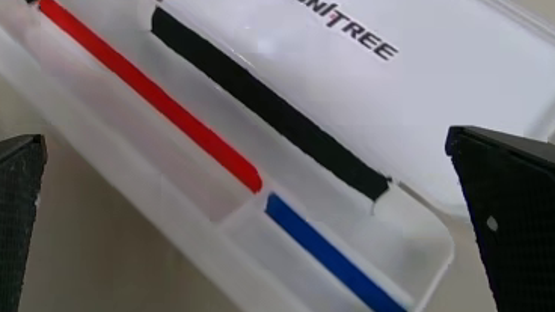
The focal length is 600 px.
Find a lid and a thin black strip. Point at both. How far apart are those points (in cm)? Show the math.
Lid: at (388, 47), depth ≈ 23.6 cm
Thin black strip: at (181, 39), depth ≈ 27.4 cm
Offset in the image plane ≈ 8.3 cm
Depth offset = 27.4 - 23.6 = 3.8 cm
Total distance = √(offset in the image plane² + depth offset²) = √(8.3² + 3.8²) = 9.1 cm
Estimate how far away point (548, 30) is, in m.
0.207
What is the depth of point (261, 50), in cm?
25.9
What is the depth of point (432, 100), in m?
0.229
